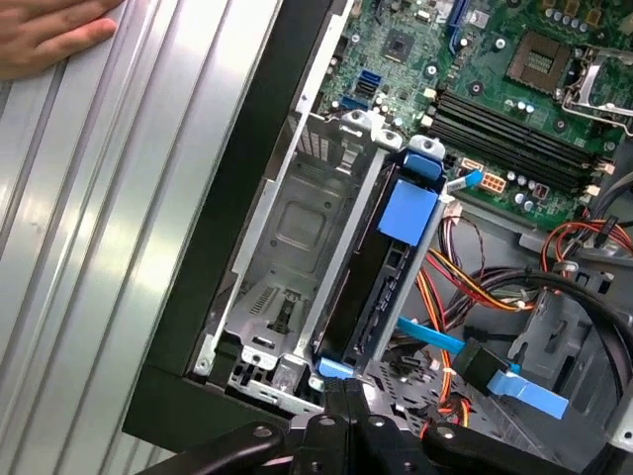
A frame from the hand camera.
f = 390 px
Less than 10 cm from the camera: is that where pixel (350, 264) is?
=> no
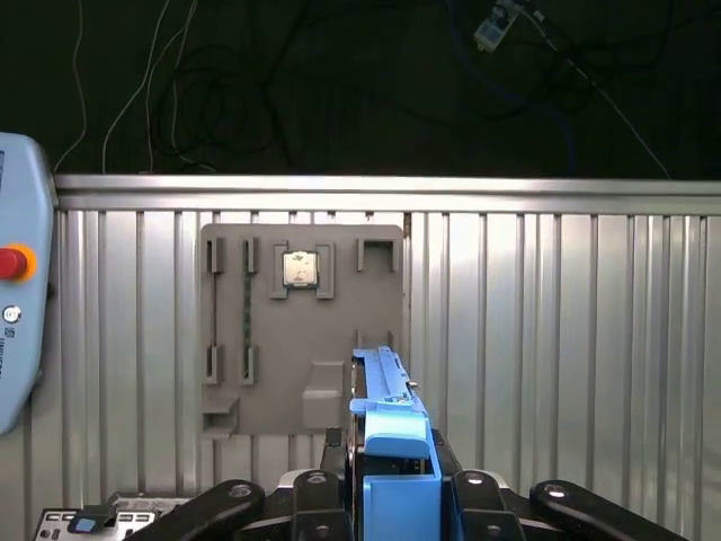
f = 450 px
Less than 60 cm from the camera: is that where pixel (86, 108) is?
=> no
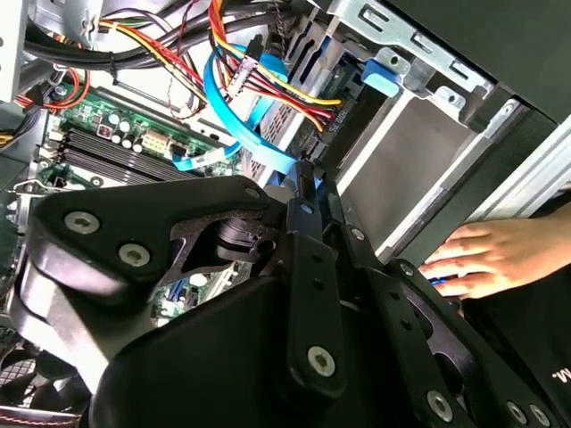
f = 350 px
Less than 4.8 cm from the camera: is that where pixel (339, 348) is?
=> no
